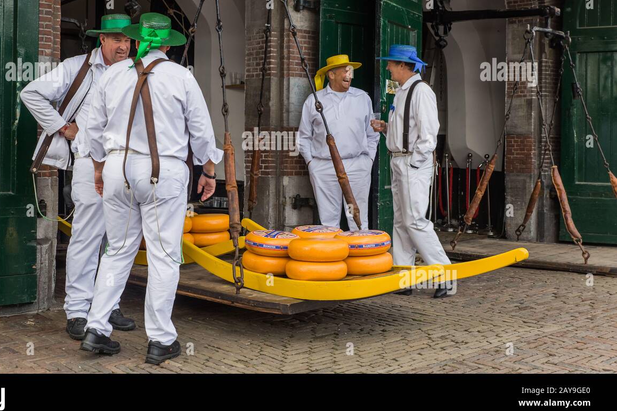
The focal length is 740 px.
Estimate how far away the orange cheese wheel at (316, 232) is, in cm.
538.7
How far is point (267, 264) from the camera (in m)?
5.320
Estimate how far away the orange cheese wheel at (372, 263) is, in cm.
534.4
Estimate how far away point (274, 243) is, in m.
5.340
